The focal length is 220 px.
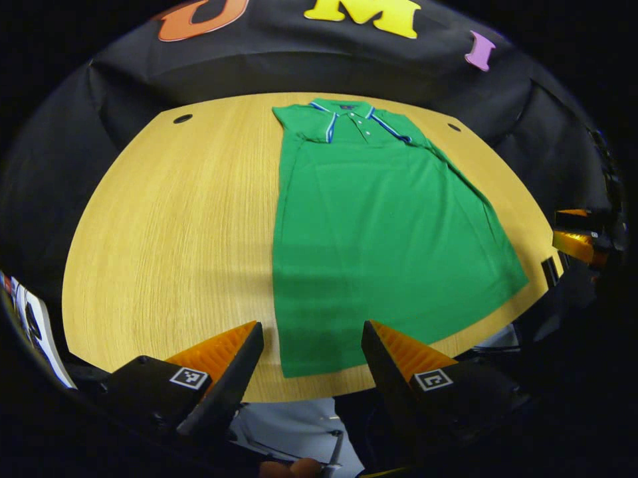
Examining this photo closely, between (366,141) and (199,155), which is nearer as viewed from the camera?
(199,155)

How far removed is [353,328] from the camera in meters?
0.175

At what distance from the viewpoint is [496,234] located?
253 mm

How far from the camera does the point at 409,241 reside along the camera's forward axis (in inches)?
9.09

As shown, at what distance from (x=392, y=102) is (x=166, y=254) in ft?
2.470

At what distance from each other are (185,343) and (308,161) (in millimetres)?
298

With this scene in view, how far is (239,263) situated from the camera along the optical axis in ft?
0.652

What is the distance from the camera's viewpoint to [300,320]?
0.573 ft

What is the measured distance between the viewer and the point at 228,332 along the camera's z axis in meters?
0.120

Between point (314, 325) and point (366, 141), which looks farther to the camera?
point (366, 141)

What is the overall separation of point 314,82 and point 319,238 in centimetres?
57.7

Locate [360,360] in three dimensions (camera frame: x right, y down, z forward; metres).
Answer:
(0.037, 0.123, 0.159)

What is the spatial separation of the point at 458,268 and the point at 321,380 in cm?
20.8

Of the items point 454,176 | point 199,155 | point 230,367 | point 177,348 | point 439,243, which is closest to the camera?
point 230,367

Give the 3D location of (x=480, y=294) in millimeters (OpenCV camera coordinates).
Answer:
(202, 78, 201)

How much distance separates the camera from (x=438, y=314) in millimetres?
187

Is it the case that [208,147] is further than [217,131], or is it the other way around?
[217,131]

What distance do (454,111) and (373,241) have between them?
81.5 cm

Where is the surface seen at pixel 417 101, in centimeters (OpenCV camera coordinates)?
(34.3, -55.1, 53.4)

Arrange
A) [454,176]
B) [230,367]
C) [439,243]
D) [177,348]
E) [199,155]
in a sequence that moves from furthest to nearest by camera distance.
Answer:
[454,176] → [199,155] → [439,243] → [177,348] → [230,367]

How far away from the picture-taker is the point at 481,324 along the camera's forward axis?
0.183m

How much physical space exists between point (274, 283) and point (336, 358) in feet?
0.321

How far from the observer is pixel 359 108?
0.430 meters
